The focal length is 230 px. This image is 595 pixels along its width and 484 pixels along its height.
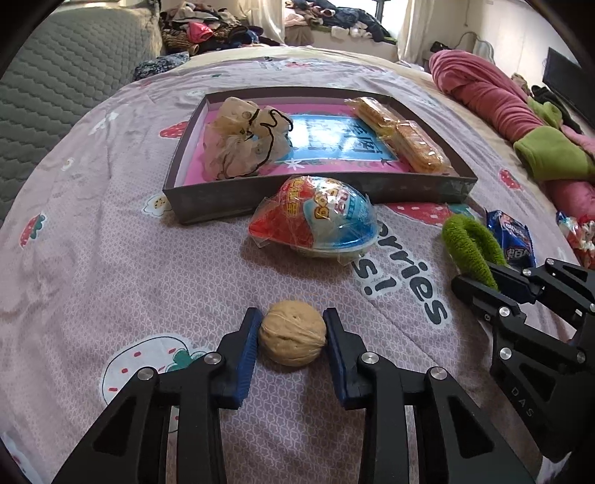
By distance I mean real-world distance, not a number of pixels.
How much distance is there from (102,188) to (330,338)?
26.7 cm

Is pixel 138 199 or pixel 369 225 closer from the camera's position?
pixel 369 225

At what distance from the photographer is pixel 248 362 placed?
0.285 feet

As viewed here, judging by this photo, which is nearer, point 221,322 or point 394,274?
point 221,322

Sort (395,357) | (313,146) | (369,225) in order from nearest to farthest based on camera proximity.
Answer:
(395,357), (369,225), (313,146)

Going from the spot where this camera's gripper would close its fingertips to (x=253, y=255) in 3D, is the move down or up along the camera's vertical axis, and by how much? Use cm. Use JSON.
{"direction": "up", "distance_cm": 3.5}

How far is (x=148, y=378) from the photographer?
0.195 ft

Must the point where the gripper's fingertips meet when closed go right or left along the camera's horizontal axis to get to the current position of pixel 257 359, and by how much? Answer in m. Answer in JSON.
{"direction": "left", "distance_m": 0.018}

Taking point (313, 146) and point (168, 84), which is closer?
point (313, 146)

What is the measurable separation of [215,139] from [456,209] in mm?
247

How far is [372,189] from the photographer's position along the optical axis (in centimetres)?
17.3

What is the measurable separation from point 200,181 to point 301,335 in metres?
0.158

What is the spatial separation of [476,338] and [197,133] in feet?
1.078

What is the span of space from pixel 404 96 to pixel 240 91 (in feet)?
1.196

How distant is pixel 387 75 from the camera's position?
0.518 meters

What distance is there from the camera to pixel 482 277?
0.111 m

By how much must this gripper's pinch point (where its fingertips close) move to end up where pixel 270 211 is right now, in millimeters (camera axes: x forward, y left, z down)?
(0, 13, -60)

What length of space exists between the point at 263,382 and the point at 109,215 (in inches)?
7.59

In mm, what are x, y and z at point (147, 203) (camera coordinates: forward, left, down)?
(173, 132, -47)

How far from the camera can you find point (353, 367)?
0.075 metres

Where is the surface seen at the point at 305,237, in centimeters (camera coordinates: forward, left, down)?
(12.7, -0.6, -1.0)

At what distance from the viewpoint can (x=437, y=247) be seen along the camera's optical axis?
0.157 m

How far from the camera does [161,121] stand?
0.872ft

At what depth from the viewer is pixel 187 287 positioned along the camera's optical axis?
13.1 cm

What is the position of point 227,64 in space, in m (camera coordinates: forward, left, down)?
(0.482, 0.196, -0.560)

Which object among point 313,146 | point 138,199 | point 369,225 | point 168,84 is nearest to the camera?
point 369,225

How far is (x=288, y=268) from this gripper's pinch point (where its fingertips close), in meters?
0.030
